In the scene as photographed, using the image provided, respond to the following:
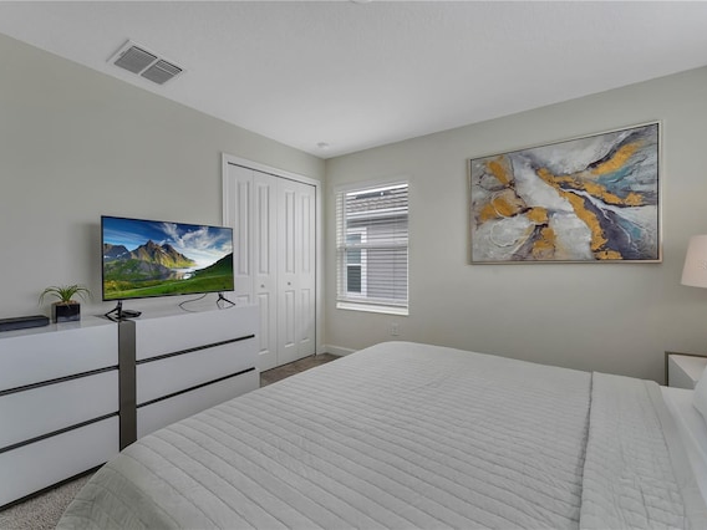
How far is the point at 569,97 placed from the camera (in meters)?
2.74

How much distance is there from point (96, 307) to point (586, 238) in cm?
372

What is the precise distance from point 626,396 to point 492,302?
5.62ft

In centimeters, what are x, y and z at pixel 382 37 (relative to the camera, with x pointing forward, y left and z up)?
(198, -17, 136)

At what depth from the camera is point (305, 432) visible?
113cm

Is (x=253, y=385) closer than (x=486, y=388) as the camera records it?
No

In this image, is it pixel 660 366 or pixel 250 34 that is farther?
pixel 660 366

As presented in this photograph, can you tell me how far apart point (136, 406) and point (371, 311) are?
2485 mm

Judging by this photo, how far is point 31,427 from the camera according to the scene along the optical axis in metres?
1.63

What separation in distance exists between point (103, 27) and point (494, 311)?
354cm

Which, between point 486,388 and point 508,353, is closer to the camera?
point 486,388

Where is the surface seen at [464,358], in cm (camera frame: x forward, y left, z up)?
(201, -67, -57)

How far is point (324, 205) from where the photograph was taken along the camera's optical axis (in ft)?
14.0

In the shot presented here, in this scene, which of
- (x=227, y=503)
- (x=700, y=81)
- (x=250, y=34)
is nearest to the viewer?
(x=227, y=503)

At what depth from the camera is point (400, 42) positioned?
2.02m

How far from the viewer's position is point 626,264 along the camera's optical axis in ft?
8.37

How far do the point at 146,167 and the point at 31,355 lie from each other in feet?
5.00

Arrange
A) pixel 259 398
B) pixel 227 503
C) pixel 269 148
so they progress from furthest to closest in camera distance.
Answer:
pixel 269 148
pixel 259 398
pixel 227 503

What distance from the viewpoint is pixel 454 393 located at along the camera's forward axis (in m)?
1.49

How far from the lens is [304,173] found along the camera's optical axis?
13.0ft

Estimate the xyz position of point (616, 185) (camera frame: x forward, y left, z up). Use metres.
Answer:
(2.56, -2.00, 0.60)

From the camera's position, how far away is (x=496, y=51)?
2134mm

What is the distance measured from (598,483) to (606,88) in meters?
2.92
